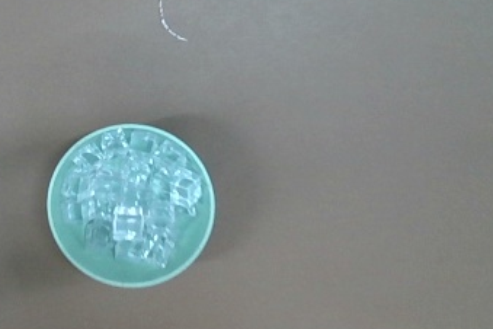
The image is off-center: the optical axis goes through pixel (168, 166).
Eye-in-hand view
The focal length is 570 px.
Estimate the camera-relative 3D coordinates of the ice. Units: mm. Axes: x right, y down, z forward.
-30, 29, 475
